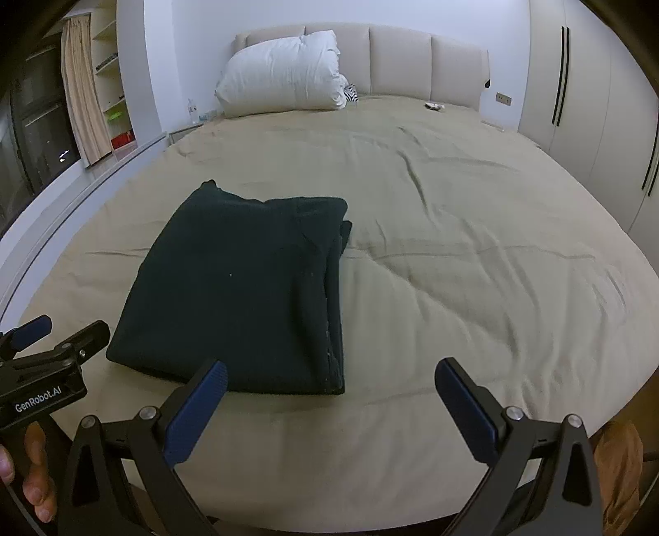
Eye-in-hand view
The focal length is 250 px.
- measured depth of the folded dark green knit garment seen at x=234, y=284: 25.7 centimetres
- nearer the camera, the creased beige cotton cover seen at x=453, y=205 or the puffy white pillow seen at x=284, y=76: The creased beige cotton cover
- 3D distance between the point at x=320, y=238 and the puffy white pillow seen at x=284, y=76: 105.7 centimetres
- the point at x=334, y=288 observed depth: 25.1 centimetres
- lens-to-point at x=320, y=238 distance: 30.3 centimetres
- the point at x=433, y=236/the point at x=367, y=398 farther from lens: The point at x=433, y=236
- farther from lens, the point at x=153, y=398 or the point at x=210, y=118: The point at x=210, y=118
